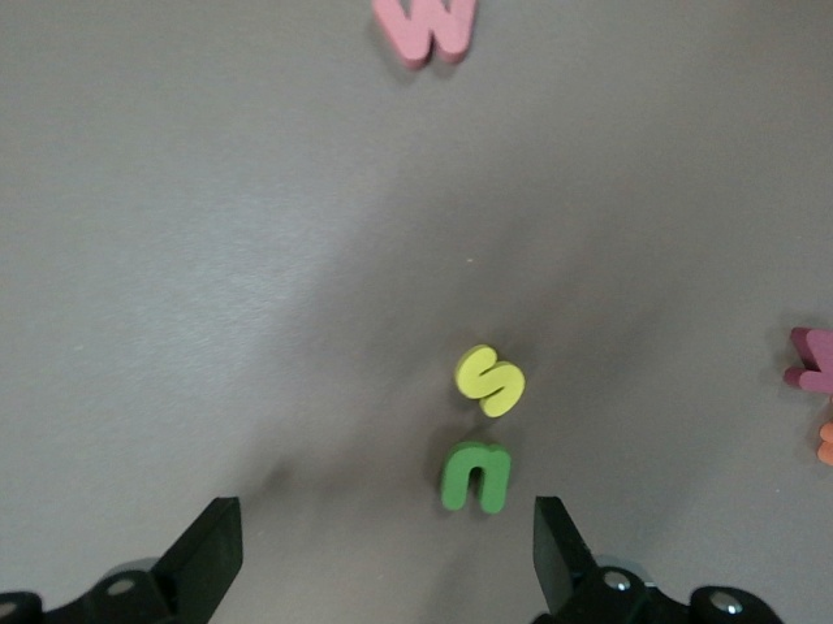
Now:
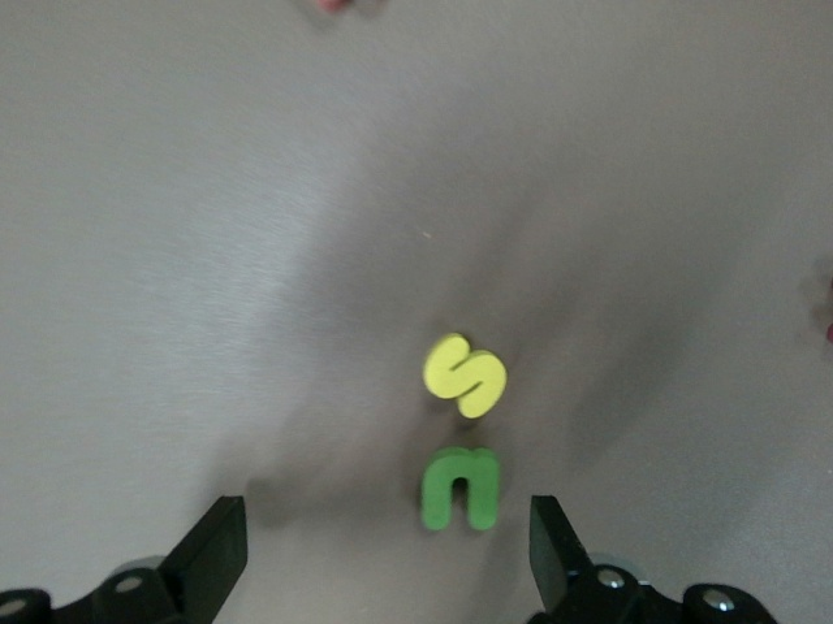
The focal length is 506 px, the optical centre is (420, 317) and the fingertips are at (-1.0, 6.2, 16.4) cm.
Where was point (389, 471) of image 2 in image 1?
[416, 457]
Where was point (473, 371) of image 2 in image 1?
[497, 377]
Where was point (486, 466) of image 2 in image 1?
[499, 459]
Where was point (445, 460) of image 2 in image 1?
[466, 451]
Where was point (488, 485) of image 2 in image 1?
[500, 475]
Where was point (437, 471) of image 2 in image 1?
[458, 460]
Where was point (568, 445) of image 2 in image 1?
[568, 448]
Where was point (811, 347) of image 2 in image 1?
[770, 385]
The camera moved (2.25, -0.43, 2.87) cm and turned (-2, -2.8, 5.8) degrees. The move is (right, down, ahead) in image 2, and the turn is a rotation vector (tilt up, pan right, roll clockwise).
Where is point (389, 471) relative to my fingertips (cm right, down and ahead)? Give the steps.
Match in image 1: (416, 457)
Lens distortion: small
Corrected for the turn = (416, 457) rotated by (2, 2.8, -5.8) degrees = (454, 437)
Disparity in x = 454 - 389 = 65 px
Pixels from centre = 454 - 420 = 34 px
Depth = (focal length · move right - pixels from centre · move ahead) / disparity = (506 · 2.25 - 34 · 2.87) / 65 = (1138.5 - 97.58) / 65 = 1040.92 / 65 = 16.0 cm
Right of the camera = (x - centre x) · depth / focal length = (389 - 420) · 16.0 / 506 = -1.0 cm
Down from the camera = (y - centre y) · depth / focal length = (471 - 317) · 16.0 / 506 = 4.9 cm
From the fingertips = (right, down, depth) - fingertips = (-1.0, 4.9, 16.0) - (-1.0, 6.2, 16.4) = (0.0, -1.3, -0.4) cm
Would the fingertips close on that exact spot? maybe
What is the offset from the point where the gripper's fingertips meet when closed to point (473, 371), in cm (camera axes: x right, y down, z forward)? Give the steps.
Match in image 1: (497, 377)
Lens distortion: small
Corrected for the turn = (497, 377) rotated by (2, 2.8, -5.8) degrees = (527, 350)
Disparity in x = 527 - 473 = 54 px
Pixels from centre = 527 - 420 = 107 px
Depth = (focal length · move right - pixels from centre · move ahead) / disparity = (506 · 2.25 - 107 · 2.87) / 54 = (1138.5 - 307.09) / 54 = 831.41 / 54 = 15.4 cm
Right of the camera = (x - centre x) · depth / focal length = (473 - 420) · 15.4 / 506 = 1.6 cm
Down from the camera = (y - centre y) · depth / focal length = (371 - 317) · 15.4 / 506 = 1.6 cm
From the fingertips = (right, down, depth) - fingertips = (1.6, 1.6, 15.4) - (-1.0, 6.2, 16.4) = (2.6, -4.6, -1.0) cm
Would the fingertips close on that exact spot? no
